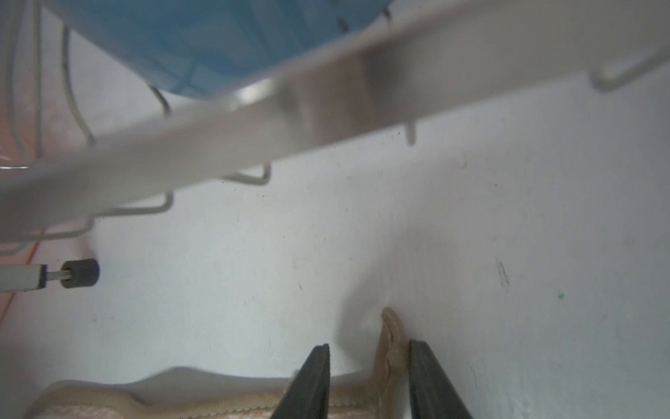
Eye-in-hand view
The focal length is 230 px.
In the wrist camera view, aligning the jaws with the dishcloth near (390, 337) takes a move of 0.02m to the right and 0.00m up.
The depth of the dishcloth near (390, 337) is 0.10m.
